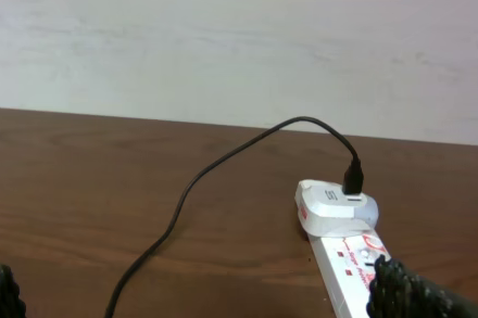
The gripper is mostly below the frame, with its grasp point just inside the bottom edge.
Would lining up on the white adapter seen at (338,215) mean heading right? yes
